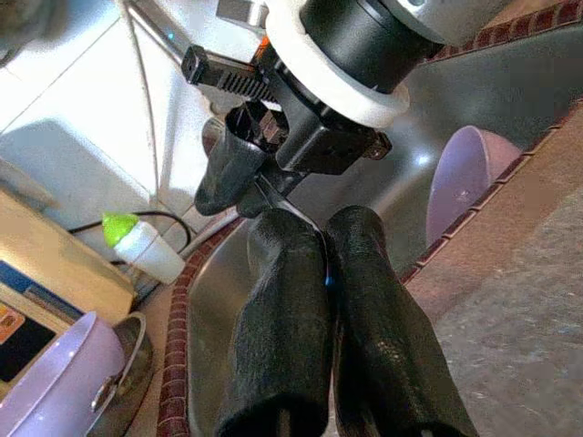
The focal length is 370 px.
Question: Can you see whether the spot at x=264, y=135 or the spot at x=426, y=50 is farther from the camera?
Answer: The spot at x=264, y=135 is the more distant one.

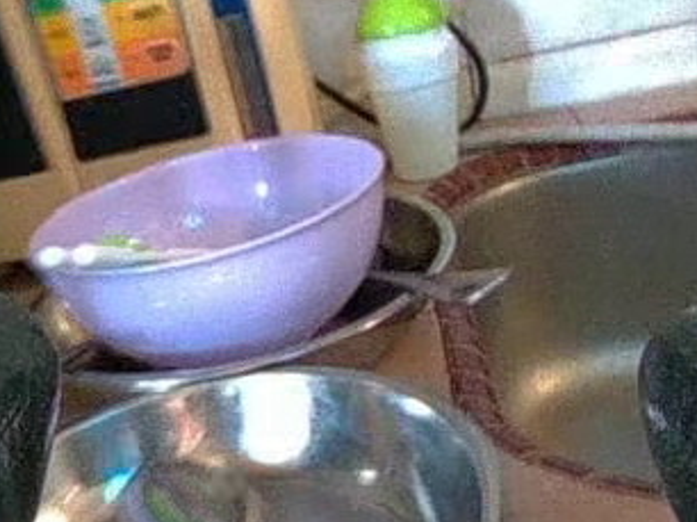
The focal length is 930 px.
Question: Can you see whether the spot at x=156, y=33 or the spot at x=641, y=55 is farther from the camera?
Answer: The spot at x=641, y=55 is the more distant one.

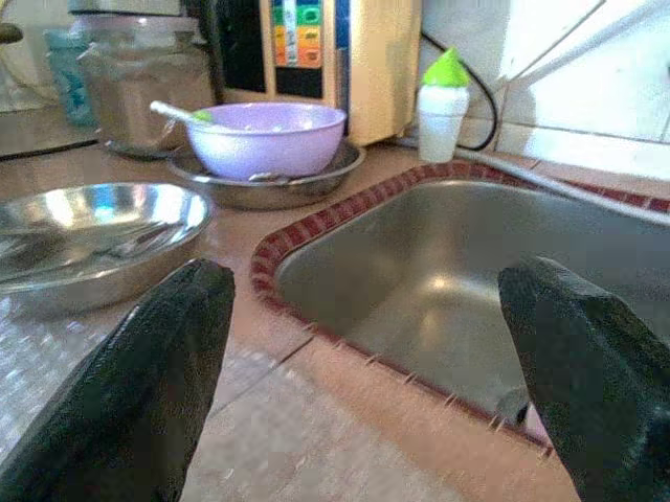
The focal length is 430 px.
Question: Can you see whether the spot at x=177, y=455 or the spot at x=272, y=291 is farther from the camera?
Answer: The spot at x=272, y=291 is the more distant one.

